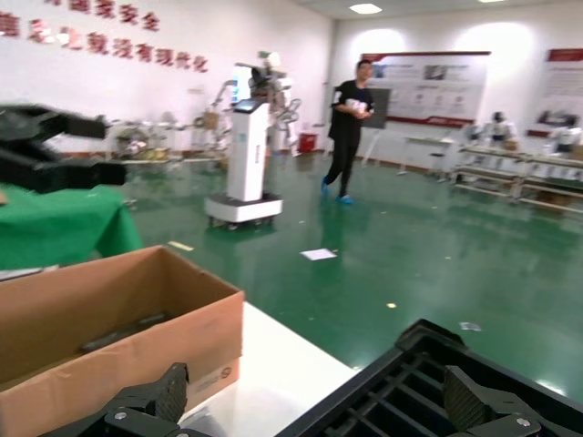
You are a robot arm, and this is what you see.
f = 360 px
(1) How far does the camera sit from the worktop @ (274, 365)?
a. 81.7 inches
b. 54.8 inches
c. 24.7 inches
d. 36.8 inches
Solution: c
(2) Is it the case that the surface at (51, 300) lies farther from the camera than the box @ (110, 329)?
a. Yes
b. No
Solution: b
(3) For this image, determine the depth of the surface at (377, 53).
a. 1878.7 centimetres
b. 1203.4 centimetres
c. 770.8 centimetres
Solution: c
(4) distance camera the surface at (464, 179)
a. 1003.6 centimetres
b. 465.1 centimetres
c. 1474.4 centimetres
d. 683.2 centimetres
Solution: d
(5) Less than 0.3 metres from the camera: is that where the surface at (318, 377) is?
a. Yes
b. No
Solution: b
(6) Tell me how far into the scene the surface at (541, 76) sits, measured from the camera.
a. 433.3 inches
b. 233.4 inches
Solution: b
